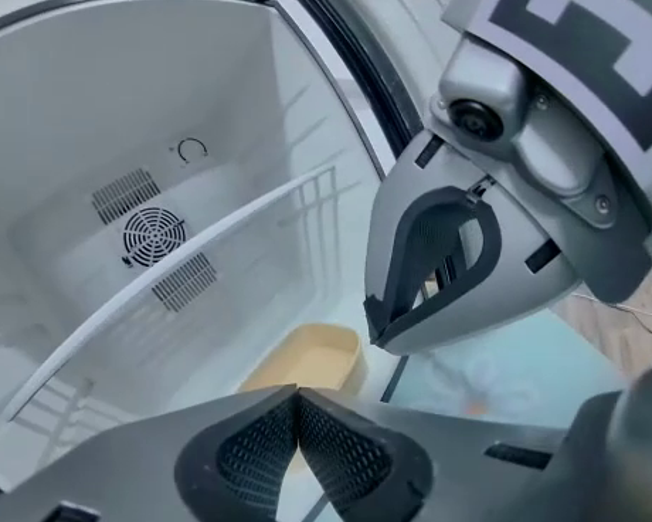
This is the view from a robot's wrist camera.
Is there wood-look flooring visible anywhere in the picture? Yes, at the right edge.
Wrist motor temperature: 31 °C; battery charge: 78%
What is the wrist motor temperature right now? 31 °C
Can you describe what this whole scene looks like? Two grey robotic grippers with black textured pads are in front of an open white compartment that looks like a small fridge. Inside it are a clear shelf, some vents on the back wall and a pale yellow tray. A light blue surface and some wood-look flooring show at the right.
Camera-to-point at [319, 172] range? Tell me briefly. The point at [319, 172] sits about 23.1cm away.
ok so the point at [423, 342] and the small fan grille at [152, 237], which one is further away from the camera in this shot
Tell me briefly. The small fan grille at [152, 237] is more distant.
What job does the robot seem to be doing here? Possibly putting a yellow tray into a small fridge, or taking it out.
